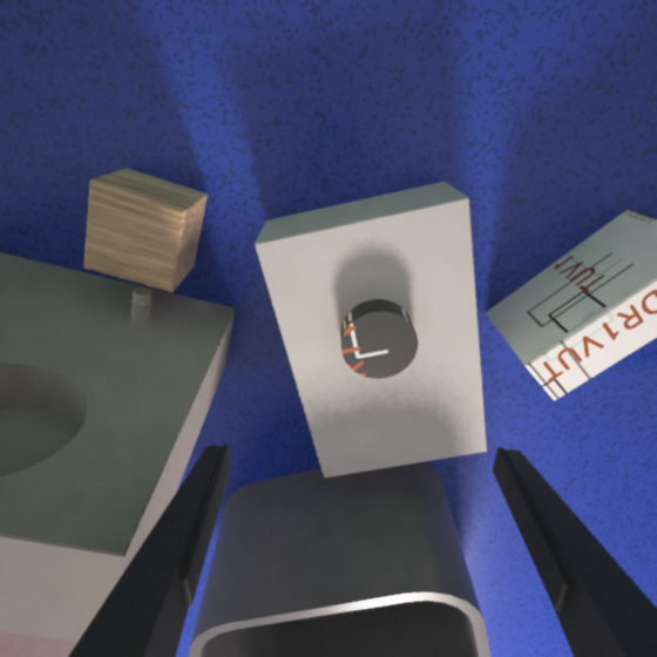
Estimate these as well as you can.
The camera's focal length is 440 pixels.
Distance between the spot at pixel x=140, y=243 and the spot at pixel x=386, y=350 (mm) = 110 mm
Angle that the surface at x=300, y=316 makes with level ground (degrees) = 0°
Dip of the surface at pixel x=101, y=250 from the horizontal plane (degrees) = 0°
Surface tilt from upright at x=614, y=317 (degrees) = 89°
